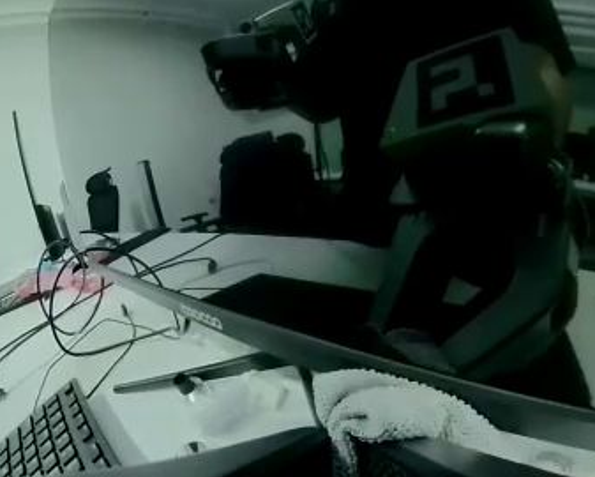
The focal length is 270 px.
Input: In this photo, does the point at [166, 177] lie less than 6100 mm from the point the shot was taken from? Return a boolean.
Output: true
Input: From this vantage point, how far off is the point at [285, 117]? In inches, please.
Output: 125.8 in
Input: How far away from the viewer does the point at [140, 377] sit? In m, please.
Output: 0.271 m
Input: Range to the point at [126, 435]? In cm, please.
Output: 19.5 cm
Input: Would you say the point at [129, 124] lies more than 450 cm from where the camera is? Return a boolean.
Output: false
